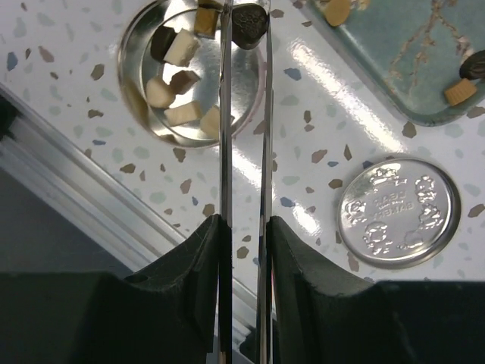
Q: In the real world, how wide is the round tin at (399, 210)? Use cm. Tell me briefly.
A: 13.7 cm wide.
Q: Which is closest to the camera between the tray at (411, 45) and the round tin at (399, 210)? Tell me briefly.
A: The closer one is the tray.
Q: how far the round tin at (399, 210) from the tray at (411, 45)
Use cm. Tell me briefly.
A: It's about 17.8 cm.
